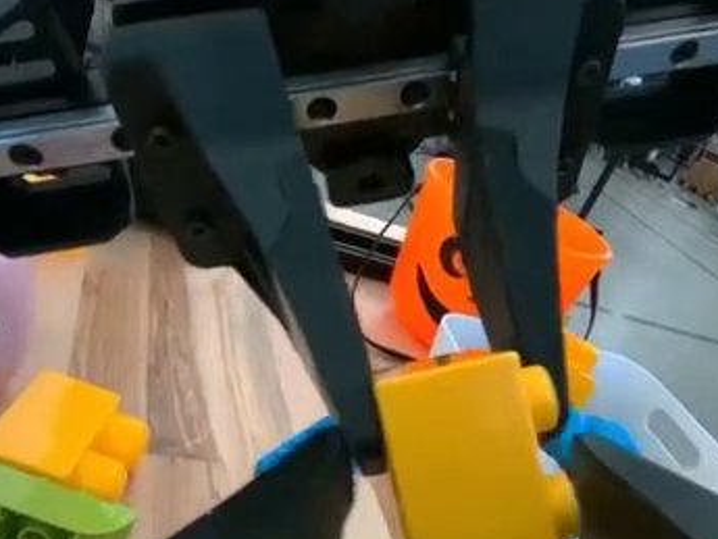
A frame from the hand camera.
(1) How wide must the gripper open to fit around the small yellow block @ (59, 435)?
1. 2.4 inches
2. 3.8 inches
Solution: 1. 2.4 inches
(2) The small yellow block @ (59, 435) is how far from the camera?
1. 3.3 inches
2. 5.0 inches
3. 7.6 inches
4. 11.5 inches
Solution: 4. 11.5 inches
